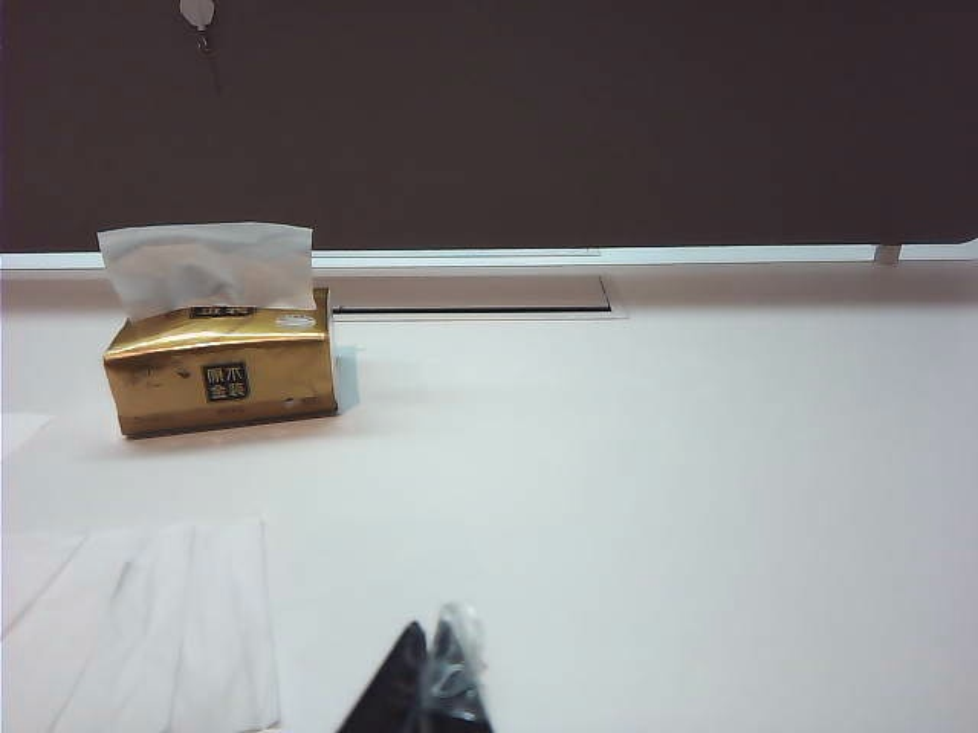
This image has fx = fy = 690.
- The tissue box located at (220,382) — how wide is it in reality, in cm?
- 7.8 cm
